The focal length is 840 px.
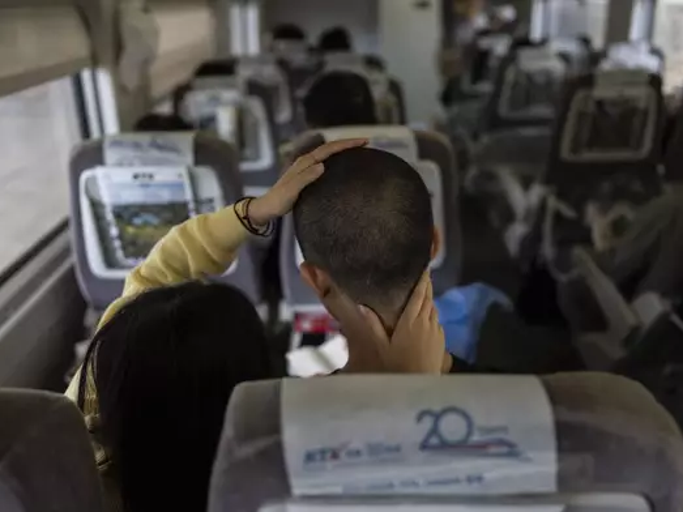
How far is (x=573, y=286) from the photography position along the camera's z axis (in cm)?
329

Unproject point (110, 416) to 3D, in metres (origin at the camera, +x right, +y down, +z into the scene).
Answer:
(-0.28, 0.19, 1.01)

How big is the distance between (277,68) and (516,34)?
3.80 m

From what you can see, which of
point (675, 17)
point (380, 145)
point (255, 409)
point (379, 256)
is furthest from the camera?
point (675, 17)

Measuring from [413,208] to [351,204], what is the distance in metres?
0.08

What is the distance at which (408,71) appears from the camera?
26.2 feet

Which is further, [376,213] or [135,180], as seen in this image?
[135,180]

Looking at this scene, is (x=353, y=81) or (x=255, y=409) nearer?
(x=255, y=409)

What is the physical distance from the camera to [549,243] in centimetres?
358

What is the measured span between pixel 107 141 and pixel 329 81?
54.8 inches

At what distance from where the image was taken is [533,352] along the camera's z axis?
11.0ft

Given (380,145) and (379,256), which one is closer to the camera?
(379,256)

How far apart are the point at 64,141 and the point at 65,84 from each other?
224mm

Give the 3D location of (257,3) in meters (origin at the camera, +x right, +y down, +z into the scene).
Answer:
(-0.80, -2.43, 8.09)

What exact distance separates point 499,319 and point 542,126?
2.67 metres

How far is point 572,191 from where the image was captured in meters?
3.59

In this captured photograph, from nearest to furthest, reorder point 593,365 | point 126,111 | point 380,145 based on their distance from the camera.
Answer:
point 380,145
point 593,365
point 126,111

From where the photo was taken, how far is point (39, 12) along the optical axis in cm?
258

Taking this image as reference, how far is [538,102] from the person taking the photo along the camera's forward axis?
17.4 feet

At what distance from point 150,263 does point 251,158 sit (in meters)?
2.19

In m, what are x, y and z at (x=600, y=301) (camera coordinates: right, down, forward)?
(0.93, 0.16, 3.02)

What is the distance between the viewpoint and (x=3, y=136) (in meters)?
2.73

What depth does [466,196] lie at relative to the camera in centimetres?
570
